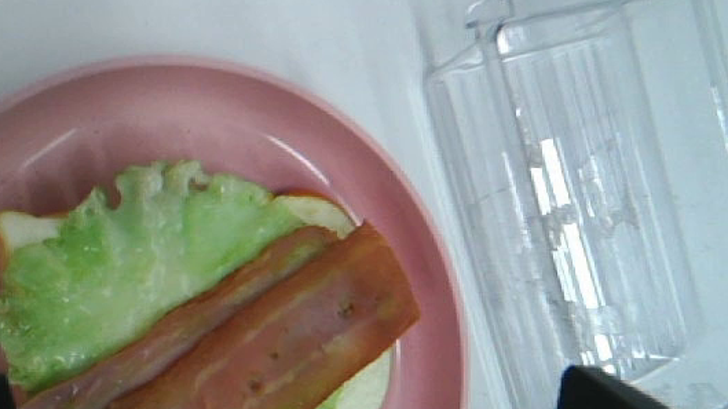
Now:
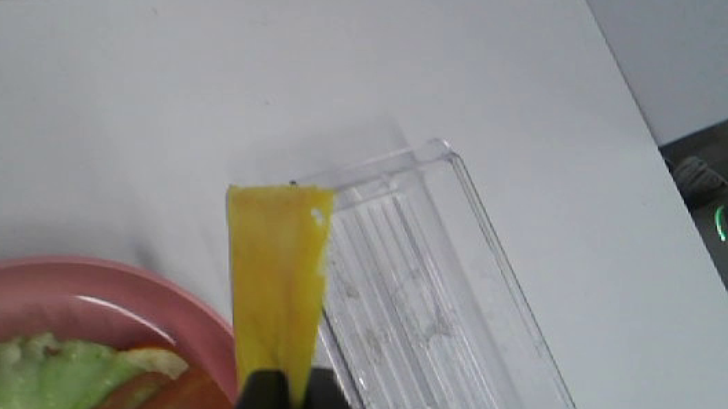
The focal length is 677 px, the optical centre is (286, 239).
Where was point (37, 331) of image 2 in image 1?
[180, 157]
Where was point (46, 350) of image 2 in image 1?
[191, 183]
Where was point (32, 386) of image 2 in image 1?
[176, 226]
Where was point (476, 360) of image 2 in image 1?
[662, 256]
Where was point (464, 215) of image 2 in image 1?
[671, 79]
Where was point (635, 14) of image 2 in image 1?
out of view
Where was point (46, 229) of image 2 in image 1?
[187, 32]
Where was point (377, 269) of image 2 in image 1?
[566, 133]
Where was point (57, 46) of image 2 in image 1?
out of view
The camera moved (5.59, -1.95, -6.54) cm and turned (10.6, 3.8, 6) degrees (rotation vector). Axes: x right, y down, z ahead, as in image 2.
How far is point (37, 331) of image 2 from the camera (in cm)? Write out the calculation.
In image 1: (180, 157)
Lens distortion: small
Without the rotation = (180, 157) rotated by (-10.6, -3.8, -6) degrees = (132, 296)
Parallax in x = 132 − 37 = 95 px
Pixels from centre = 132 − 286 = -154 px
Depth = (focal length × move right − pixels from centre × move ahead) / parallax = (677 × 5.59 − (-154) × (-6.54)) / 95 = (3784.43 − 1007.16) / 95 = 2777.27 / 95 = 29.2 cm
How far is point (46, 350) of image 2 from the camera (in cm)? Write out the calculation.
In image 1: (191, 183)
Lens distortion: small
Without the rotation = (191, 183) rotated by (-10.6, -3.8, -6) degrees = (145, 321)
Parallax in x = 145 − 46 = 99 px
Pixels from centre = 145 − 286 = -141 px
Depth = (focal length × move right − pixels from centre × move ahead) / parallax = (677 × 5.59 − (-141) × (-6.54)) / 99 = (3784.43 − 922.14) / 99 = 2862.29 / 99 = 28.9 cm
